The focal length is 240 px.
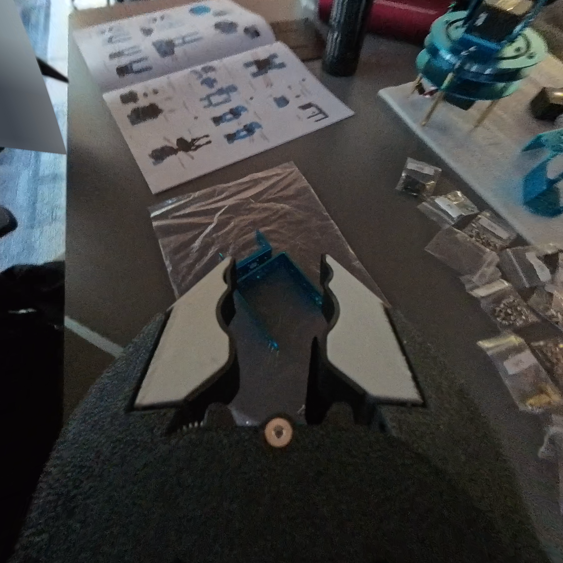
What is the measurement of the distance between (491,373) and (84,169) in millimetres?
461

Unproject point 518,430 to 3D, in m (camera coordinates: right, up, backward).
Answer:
(0.178, -0.112, -0.177)

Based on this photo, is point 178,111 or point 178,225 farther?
point 178,111

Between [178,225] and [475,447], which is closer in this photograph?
[475,447]

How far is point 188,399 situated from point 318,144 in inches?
12.78

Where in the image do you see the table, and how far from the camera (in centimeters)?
(381, 170), 28.5 centimeters

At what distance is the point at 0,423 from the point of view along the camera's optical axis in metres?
0.179

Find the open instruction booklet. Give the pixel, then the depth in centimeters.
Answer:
[213,100], 33.1 centimeters

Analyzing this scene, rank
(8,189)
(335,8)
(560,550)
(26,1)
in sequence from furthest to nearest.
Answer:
(26,1)
(8,189)
(335,8)
(560,550)

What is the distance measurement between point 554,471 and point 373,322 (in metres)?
0.215

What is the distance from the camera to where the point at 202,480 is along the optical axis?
0.045 metres

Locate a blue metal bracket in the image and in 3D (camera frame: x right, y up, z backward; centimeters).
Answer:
[278,263], at (-0.3, 1.7, -22.3)

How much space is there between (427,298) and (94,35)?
2.099ft

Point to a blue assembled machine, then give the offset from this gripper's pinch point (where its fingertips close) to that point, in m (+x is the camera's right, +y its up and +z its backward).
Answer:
[475, 61], offset (0.201, 0.212, -0.091)

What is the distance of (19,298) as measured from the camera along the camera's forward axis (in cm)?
33.9

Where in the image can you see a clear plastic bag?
(243, 207)

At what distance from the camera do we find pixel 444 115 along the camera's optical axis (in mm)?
321

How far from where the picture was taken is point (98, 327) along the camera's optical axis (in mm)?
205

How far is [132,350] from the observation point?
75 millimetres

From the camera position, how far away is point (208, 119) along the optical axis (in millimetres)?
317

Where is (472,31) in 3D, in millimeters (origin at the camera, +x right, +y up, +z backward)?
(202, 265, -250)

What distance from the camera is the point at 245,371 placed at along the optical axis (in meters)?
0.192
